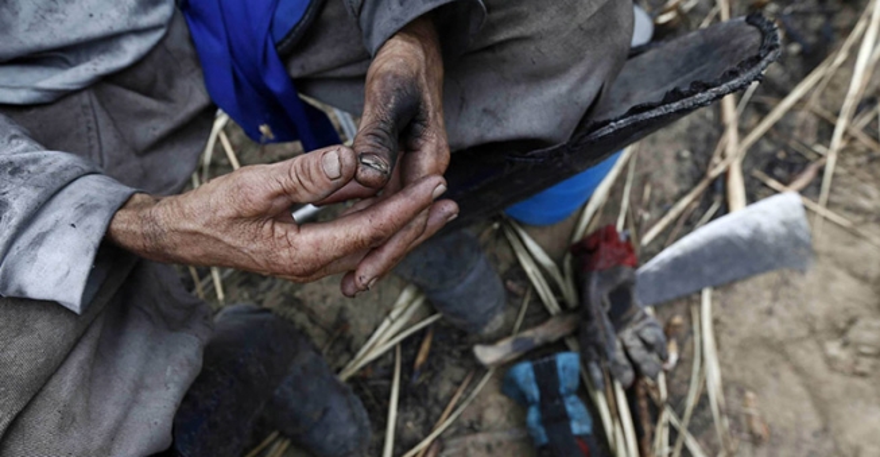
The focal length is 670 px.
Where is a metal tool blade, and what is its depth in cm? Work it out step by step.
Pixel: (731, 250)
Edges: (636, 287), (806, 220)
Span in the image = √((806 − 636)² + (287 − 220)²) = 183 px
Physical span ≈ 25.0 cm
Depth = focal length × physical span / span in the image = 670 × 25.0 / 183 = 91.5 cm
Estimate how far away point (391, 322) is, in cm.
90.3
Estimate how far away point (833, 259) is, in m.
0.931
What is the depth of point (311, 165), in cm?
42.3
